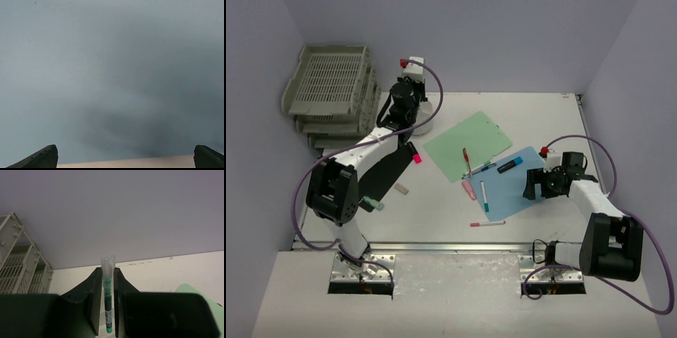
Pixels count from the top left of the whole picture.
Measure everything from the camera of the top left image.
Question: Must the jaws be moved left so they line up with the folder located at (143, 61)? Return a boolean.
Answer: false

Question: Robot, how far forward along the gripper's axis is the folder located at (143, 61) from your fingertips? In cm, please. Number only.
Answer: 6

